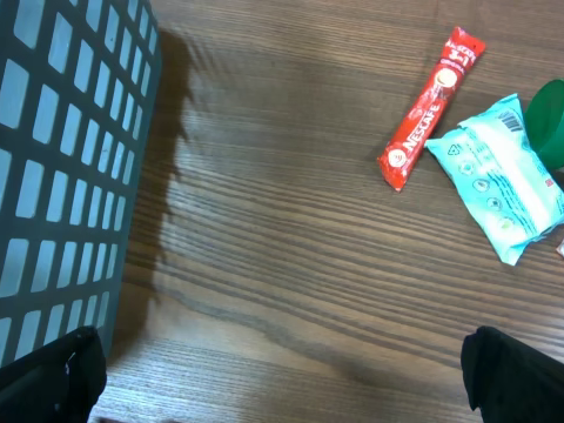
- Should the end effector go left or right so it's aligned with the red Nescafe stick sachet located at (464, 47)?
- Right
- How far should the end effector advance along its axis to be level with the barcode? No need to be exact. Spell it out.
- Twenty-three centimetres
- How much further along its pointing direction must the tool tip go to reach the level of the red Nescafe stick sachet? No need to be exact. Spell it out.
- Twenty-nine centimetres
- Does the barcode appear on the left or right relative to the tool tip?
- Right
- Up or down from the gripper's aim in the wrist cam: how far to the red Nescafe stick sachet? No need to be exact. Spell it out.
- Up six centimetres
